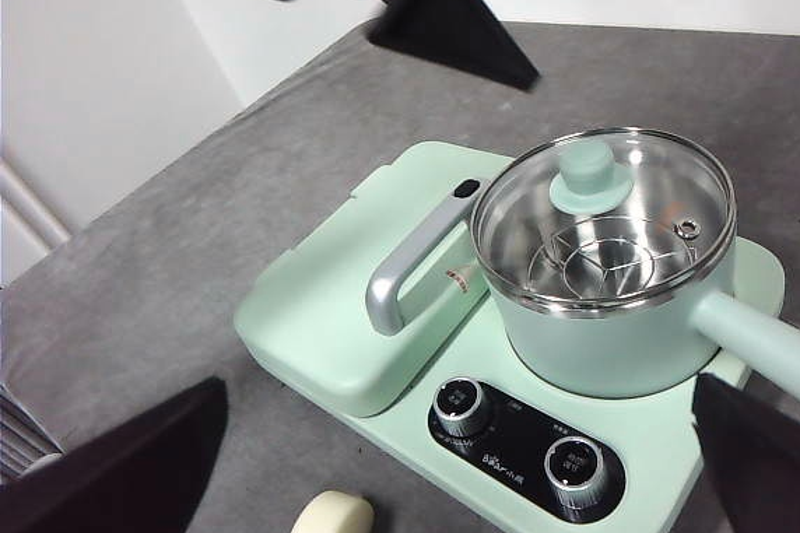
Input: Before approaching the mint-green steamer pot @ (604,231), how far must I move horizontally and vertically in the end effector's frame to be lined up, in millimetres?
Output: Right: 92 millimetres and down: 64 millimetres
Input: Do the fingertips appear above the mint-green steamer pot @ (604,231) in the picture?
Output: No
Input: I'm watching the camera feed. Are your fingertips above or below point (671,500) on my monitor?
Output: Above
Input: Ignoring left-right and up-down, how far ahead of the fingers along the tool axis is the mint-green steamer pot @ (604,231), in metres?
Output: 0.268 metres
